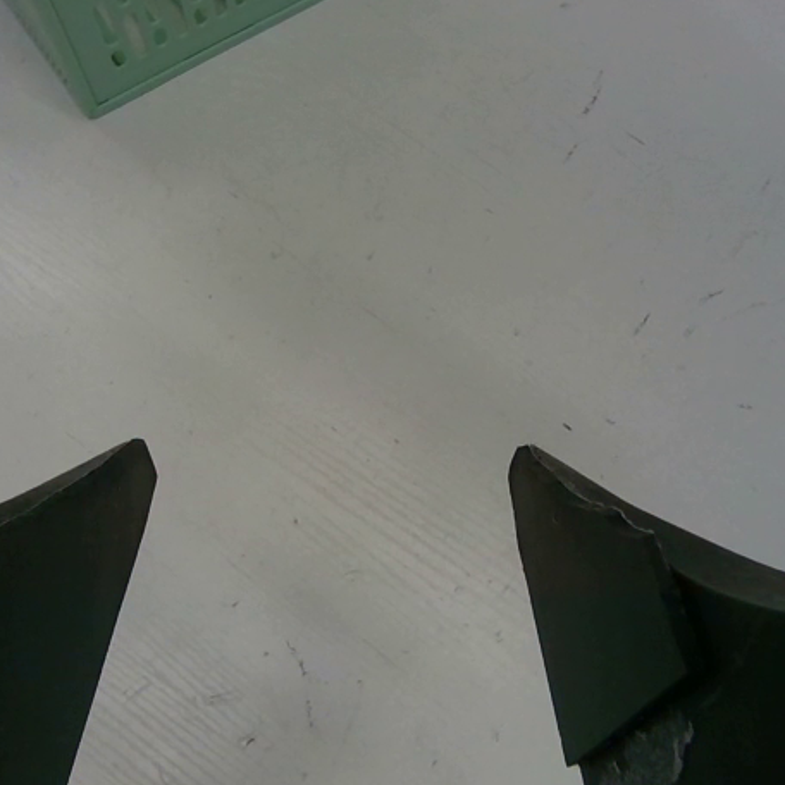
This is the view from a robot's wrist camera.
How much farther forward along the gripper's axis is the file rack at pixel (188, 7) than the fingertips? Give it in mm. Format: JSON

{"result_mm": 284}

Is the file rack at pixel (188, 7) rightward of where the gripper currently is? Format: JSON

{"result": false}

